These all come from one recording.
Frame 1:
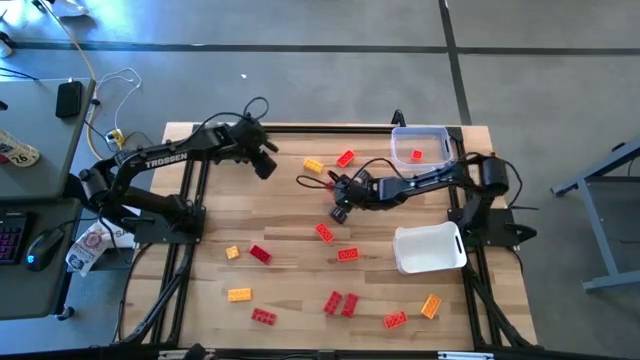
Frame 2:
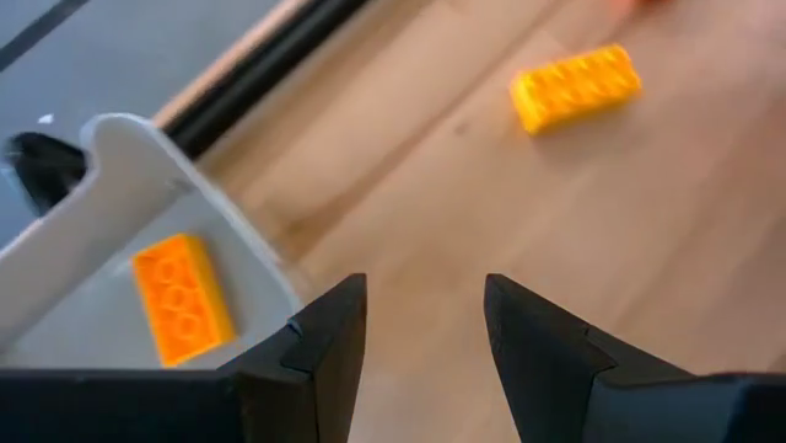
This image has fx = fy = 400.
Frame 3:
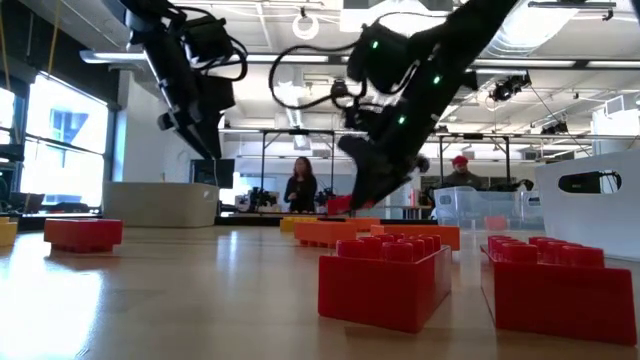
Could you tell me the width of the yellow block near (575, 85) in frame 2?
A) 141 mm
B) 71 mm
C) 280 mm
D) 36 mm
D) 36 mm

